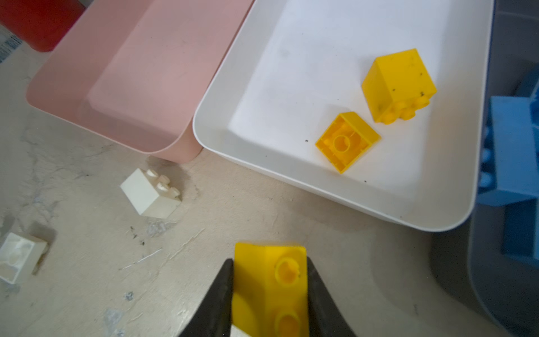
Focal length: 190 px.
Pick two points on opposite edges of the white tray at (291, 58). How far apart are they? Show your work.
Physical size ≈ 18.7 cm
Opposite edges: (206, 91), (481, 118)
Size in the image = √((481 - 206)² + (118 - 91)²) = 276 px
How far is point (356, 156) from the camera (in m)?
0.138
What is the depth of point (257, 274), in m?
0.077
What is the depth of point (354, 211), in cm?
15.0
